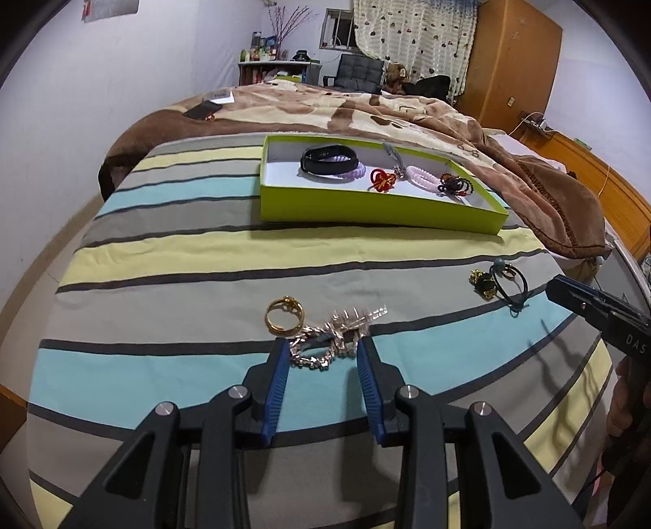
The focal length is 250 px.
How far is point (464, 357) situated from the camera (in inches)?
5.45

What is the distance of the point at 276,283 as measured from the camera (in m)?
0.16

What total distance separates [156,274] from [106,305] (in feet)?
0.15

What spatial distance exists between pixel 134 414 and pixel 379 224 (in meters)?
0.23

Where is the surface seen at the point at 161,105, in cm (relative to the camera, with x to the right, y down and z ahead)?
(-107.8, -116.8, 111.0)

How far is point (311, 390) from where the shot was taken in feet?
0.39

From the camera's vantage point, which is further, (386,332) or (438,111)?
(438,111)

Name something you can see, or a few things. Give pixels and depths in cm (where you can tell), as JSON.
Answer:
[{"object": "gold ring", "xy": [284, 315]}, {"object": "lime green tray", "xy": [366, 204], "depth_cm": 19.9}, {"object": "black band", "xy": [328, 161]}, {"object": "sparkly rose-gold chain bracelet", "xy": [334, 340]}]

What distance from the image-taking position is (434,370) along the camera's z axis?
0.13 meters

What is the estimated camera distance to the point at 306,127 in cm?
58.5

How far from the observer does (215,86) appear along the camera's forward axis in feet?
5.07

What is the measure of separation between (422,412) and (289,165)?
11.42 inches

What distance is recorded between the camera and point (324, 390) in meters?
0.12

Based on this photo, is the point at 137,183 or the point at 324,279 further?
the point at 137,183

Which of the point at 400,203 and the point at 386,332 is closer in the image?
the point at 386,332

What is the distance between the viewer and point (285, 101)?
823mm

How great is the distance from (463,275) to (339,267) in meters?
0.11

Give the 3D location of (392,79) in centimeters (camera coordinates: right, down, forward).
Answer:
(68.1, -192.0, 176.1)
